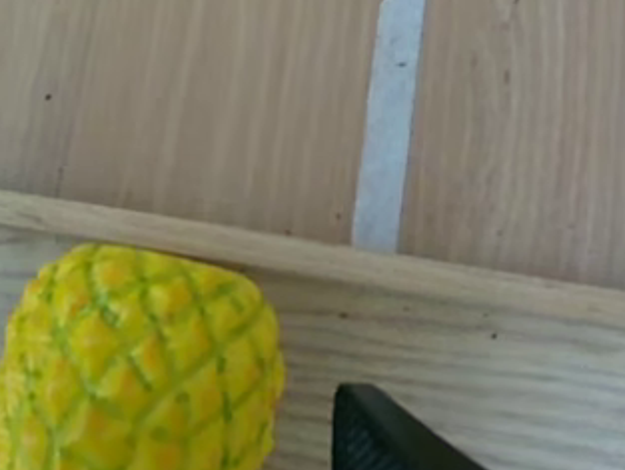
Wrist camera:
Out of pixel 254,343 and pixel 422,267, which is closer in?
Pixel 254,343
Need depth of pixel 108,199 from the camera. Roughly is fine.
207 mm
What depth would a depth sensor at the camera report for pixel 304,255? Roughly is fine.
182 mm
Between pixel 304,255 and pixel 68,239, what's the distance? Roughly is fine.
63 mm
What's the depth to pixel 68,239? Roughly is fine.
195 mm
Depth to pixel 318,71, please. Roughly is fine.
212 mm
How far back from the lens is pixel 488,449? Roughly is fine.
193 mm
How far off is pixel 318,71 from pixel 488,449? Roughly is fine.
105 mm
